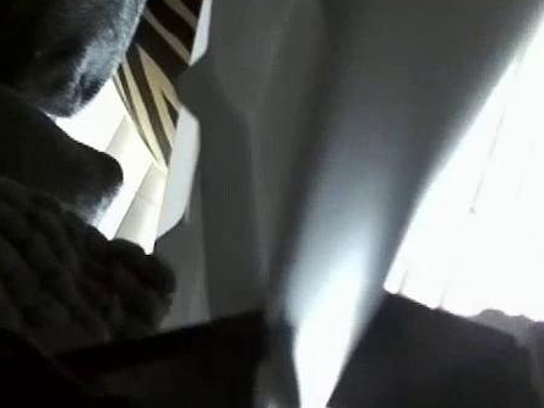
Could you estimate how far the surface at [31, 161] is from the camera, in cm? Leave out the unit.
35.5
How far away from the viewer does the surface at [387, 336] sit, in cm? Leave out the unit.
12.8
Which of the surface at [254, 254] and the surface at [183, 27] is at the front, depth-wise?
surface at [254, 254]
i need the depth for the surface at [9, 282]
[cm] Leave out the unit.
18.9
